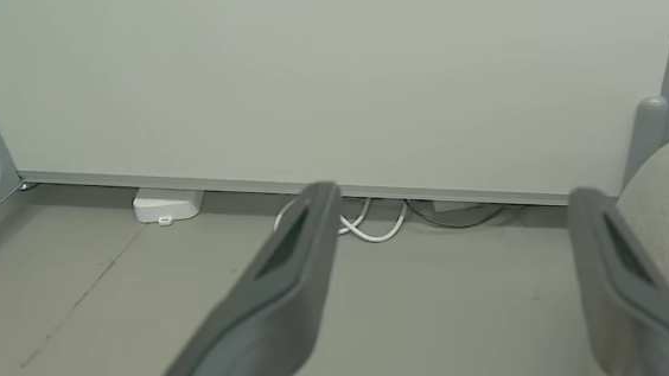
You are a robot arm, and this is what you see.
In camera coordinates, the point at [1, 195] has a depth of 0.978m.
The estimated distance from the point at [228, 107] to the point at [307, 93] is 0.118m.
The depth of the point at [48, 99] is 0.905m.
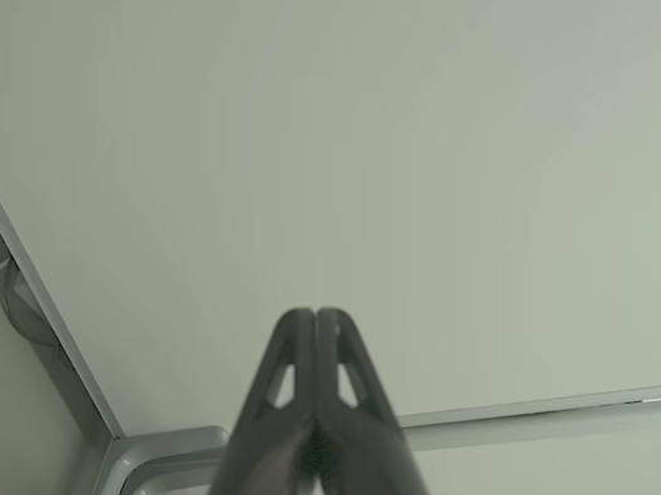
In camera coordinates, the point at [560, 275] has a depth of 0.772m.
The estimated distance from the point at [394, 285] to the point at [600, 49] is 0.352m.
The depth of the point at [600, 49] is 0.636m.
